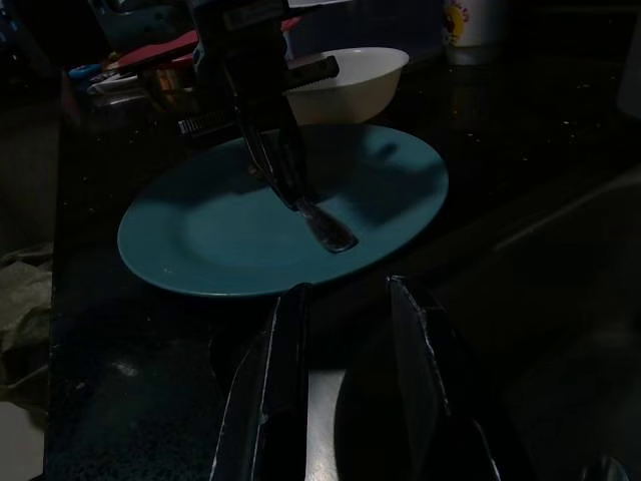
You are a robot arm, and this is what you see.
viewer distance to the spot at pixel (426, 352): 3.0 inches
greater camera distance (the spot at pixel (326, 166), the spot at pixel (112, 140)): the spot at pixel (112, 140)
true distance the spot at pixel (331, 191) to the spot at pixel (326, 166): 1.4 inches
